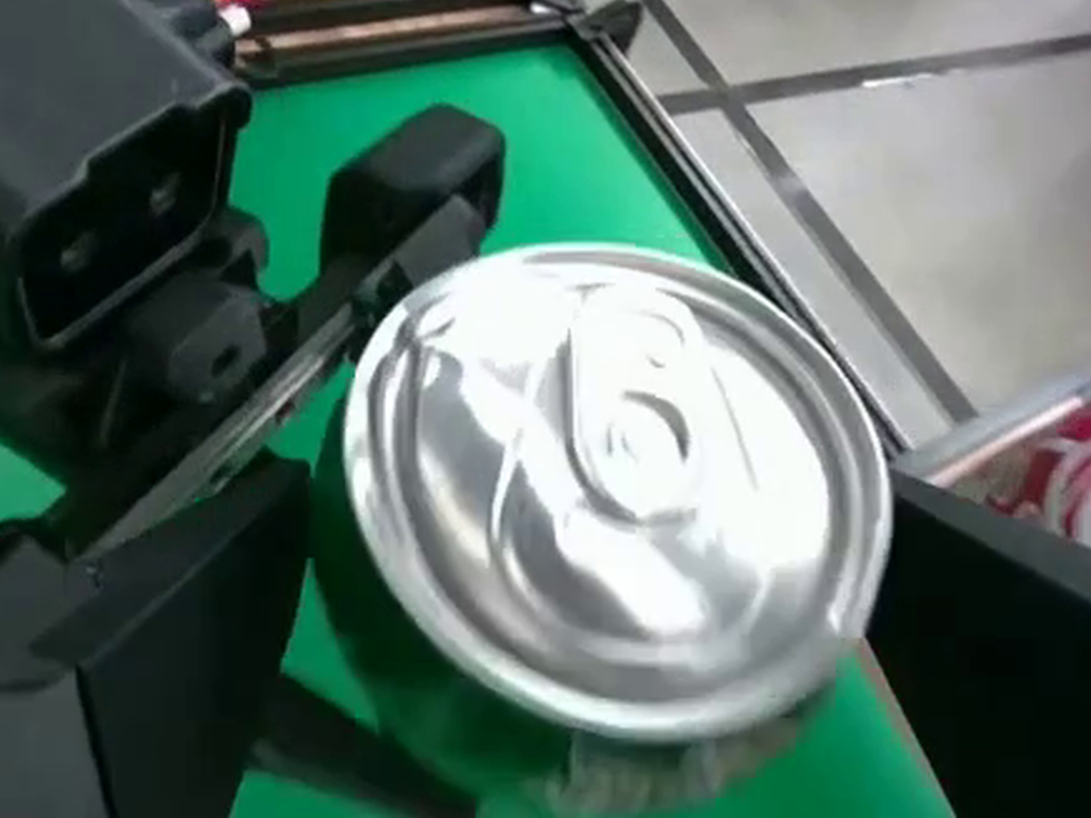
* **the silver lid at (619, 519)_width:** 5.1 centimetres.
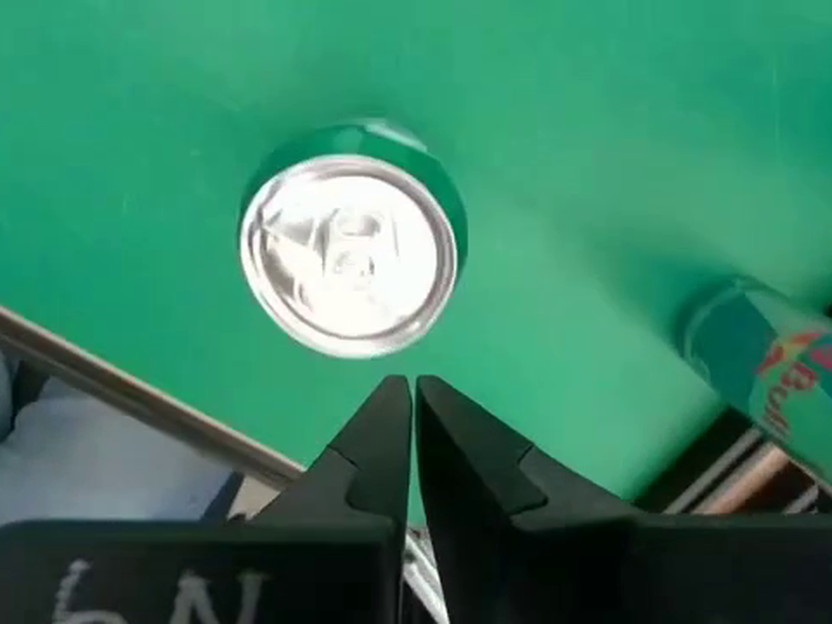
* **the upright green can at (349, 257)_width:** 6.1 centimetres.
